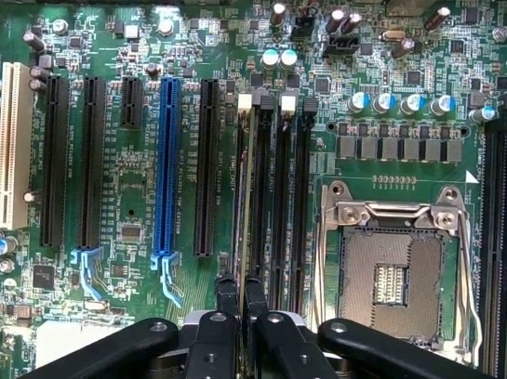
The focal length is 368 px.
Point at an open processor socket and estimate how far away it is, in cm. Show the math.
Pixel: (395, 276)
Edge pixels: (315, 266), (472, 276)
Apparent size = sqrt((472 - 315)**2 + (276 - 266)**2) = 157 px
Real size ~ 7.8 cm
Depth = focal length * real size / apparent size = 368 * 7.8 / 157 = 18.3 cm
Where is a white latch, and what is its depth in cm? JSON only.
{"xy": [244, 102], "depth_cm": 17.3}
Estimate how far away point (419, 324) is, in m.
0.182
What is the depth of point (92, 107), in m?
0.190
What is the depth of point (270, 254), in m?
0.187
